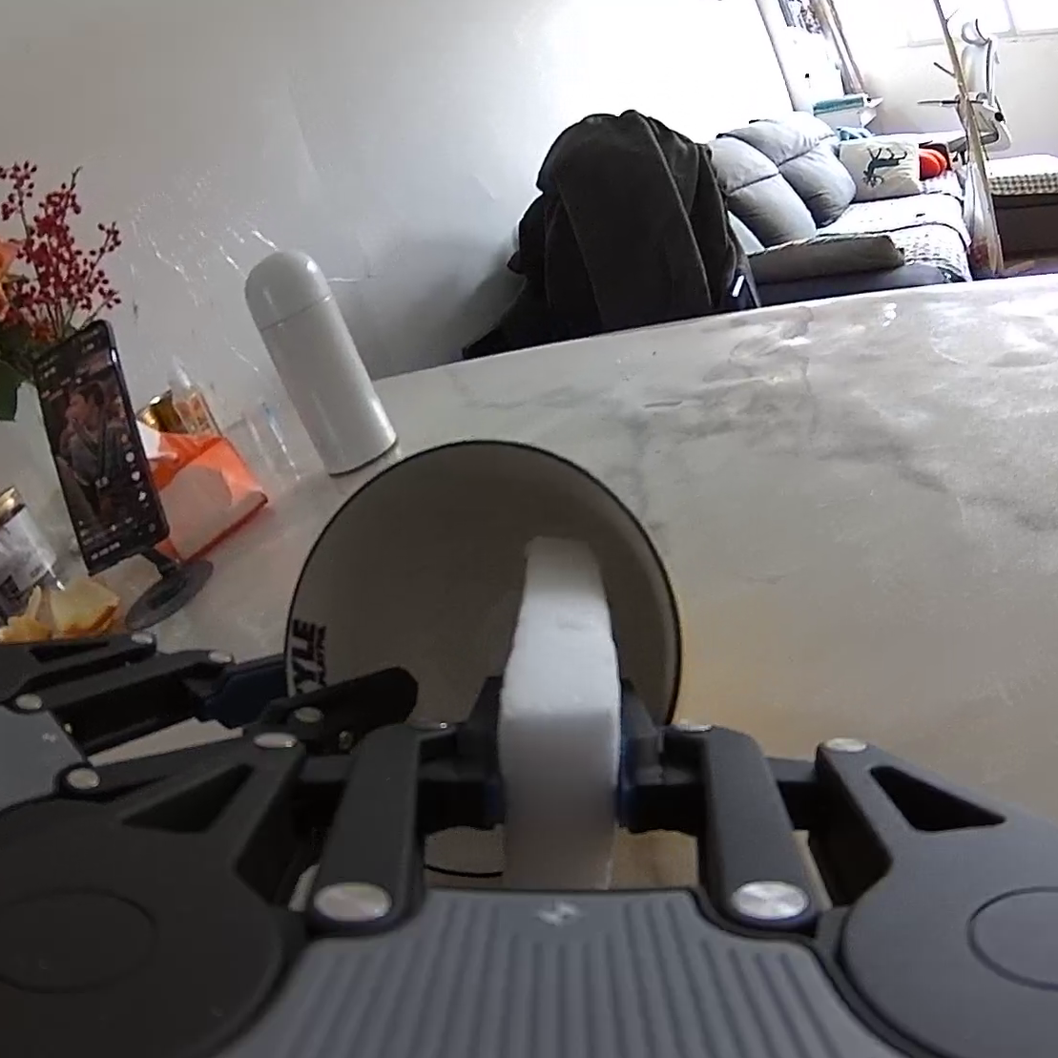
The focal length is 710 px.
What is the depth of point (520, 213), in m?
1.466
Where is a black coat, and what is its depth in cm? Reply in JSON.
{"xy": [625, 239], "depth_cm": 107.0}
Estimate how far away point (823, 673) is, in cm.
21.8
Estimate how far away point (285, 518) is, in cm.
52.9
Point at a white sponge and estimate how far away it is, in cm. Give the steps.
Location: (561, 692)
Edges: (500, 713), (619, 713)
Apparent size = 619 - 500 = 119 px
Real size ≈ 1.6 cm
Distance from the camera = focal length · real size / apparent size = 710 · 1.6 / 119 = 9.5 cm
